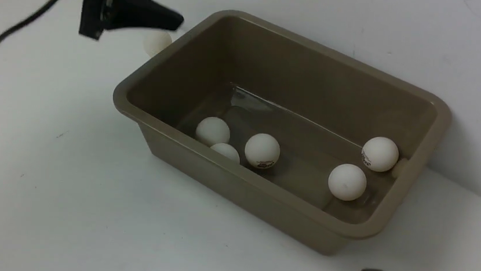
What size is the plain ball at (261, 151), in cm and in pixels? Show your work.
Actual size: about 4.0 cm
Endpoints: (244, 151), (280, 151)
Apparent size = 280 - 244 = 36 px
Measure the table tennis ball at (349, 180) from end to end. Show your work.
Actual size: about 3.9 cm
Endpoints: (330, 190), (364, 174)
Apparent size = sqrt((364 - 330)^2 + (190 - 174)^2) = 38 px
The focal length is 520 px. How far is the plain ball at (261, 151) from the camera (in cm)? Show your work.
Distance from the camera = focal length * actual size / apparent size = 520 * 4.0 / 36 = 57.8 cm
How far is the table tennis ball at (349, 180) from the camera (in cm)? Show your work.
Distance from the camera = focal length * actual size / apparent size = 520 * 3.9 / 38 = 53.4 cm
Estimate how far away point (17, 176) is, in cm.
60.2
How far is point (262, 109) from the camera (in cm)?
68.2
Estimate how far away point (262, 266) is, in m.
0.53
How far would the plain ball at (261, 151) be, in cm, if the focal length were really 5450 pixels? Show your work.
Distance from the camera = focal length * actual size / apparent size = 5450 * 4.0 / 36 = 605.6 cm
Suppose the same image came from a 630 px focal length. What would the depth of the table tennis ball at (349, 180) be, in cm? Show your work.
Distance from the camera = focal length * actual size / apparent size = 630 * 3.9 / 38 = 64.7 cm
